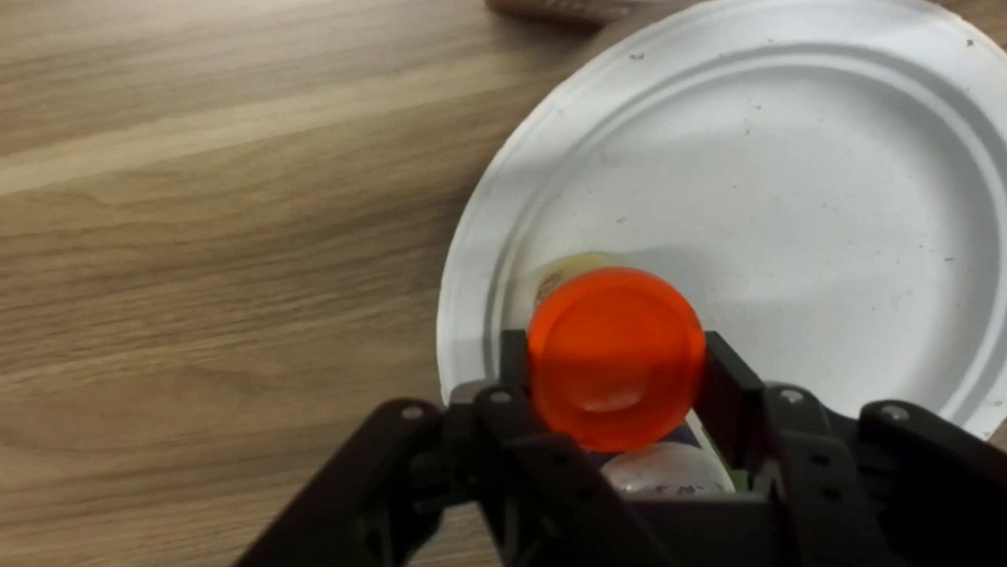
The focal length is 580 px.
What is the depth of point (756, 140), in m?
0.192
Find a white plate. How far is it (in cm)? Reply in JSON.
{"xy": [767, 152], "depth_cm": 19.5}
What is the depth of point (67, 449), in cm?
23.3
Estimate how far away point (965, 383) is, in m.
0.212
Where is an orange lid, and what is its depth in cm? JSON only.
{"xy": [617, 343], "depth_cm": 15.7}
